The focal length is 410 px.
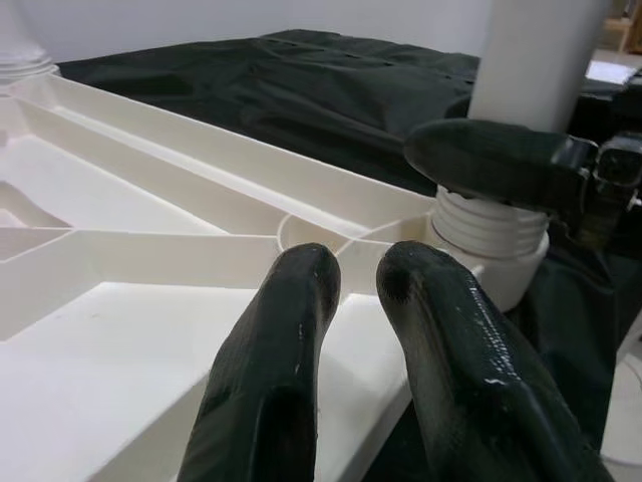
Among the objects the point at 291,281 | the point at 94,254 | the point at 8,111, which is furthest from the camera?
the point at 8,111

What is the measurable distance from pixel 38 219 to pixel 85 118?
0.553ft

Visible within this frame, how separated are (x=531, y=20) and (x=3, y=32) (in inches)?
18.22

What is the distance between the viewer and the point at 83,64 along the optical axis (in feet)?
1.60

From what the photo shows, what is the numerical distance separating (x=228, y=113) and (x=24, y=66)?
7.89 inches

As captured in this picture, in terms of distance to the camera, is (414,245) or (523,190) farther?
(523,190)

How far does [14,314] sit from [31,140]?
22.4 cm

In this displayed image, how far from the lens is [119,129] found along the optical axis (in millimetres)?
347

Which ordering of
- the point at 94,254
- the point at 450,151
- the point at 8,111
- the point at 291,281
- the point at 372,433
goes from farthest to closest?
the point at 8,111 > the point at 94,254 > the point at 450,151 > the point at 372,433 > the point at 291,281

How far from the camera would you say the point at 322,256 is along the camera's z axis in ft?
0.31

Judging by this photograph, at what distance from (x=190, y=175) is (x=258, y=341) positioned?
214mm

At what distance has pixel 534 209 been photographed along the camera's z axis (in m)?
0.15

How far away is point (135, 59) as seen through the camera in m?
0.51

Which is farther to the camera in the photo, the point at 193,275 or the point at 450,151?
the point at 193,275

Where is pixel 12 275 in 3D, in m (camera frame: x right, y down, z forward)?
(-0.138, 0.016, 0.178)

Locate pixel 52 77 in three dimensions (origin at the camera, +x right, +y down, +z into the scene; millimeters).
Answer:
(-263, -156, 390)

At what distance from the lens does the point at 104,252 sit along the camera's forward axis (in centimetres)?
20.6

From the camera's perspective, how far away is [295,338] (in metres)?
0.06

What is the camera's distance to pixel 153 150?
1.062 ft

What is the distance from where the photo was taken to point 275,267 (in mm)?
88

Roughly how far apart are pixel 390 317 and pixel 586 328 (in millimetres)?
155

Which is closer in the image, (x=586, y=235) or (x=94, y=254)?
(x=586, y=235)

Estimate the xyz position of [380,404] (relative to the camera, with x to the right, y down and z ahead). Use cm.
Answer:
(1.8, 5.2, 13.0)
